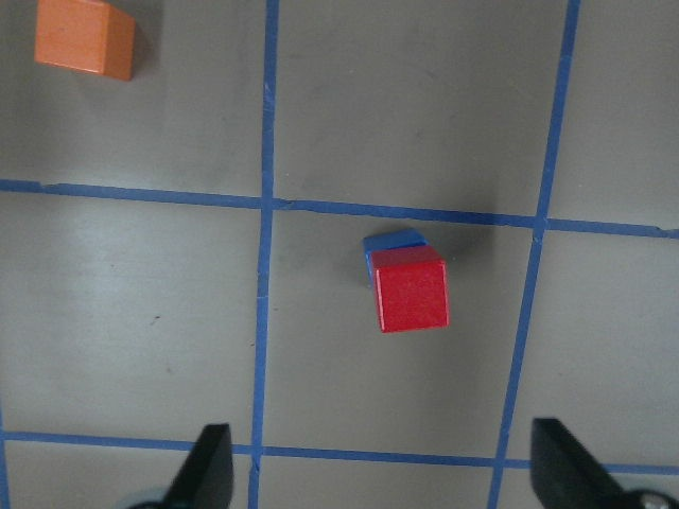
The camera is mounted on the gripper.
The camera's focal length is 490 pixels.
1. How much jaw opening does the red block located at 408,275 require?
1: 2.3 cm 2: 1.6 cm 3: 3.3 cm 4: 4.8 cm
4
2. Where along the depth axis is the red block located at 408,275, counting from the camera?
1: 33.1 cm 2: 50.2 cm
1
